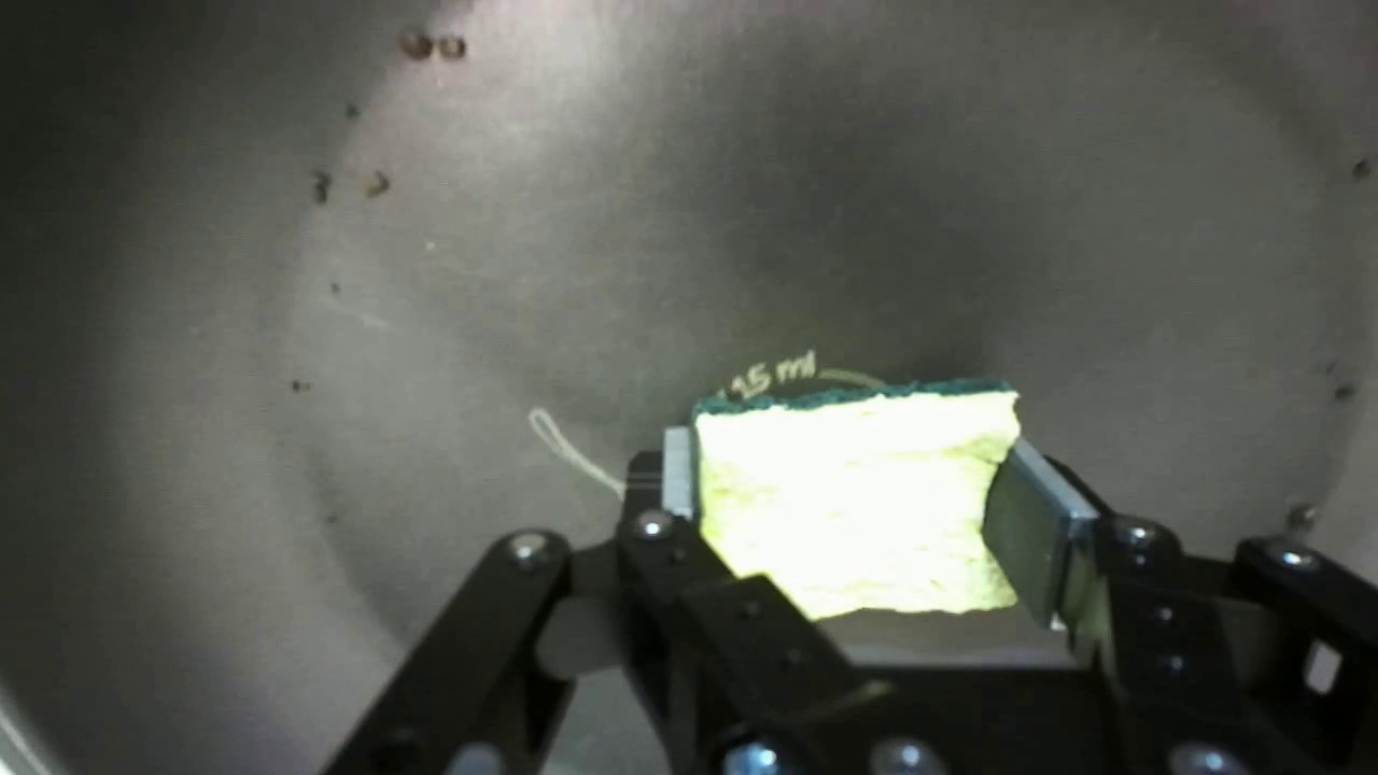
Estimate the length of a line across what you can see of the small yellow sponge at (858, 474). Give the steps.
Real size ≈ 4.4 cm
Edges: (855, 400), (864, 609)
Size in pixels = sqrt((864 - 855)^2 + (609 - 400)^2) = 209 px
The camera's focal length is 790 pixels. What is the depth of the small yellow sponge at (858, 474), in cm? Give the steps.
Depth = focal length * real size / size in pixels = 790 * 4.4 / 209 = 16.6 cm
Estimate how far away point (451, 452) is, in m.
0.180
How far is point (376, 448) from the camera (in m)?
0.179
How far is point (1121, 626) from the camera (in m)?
0.095
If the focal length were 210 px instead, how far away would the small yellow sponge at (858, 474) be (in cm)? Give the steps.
Depth = focal length * real size / size in pixels = 210 * 4.4 / 209 = 4.4 cm
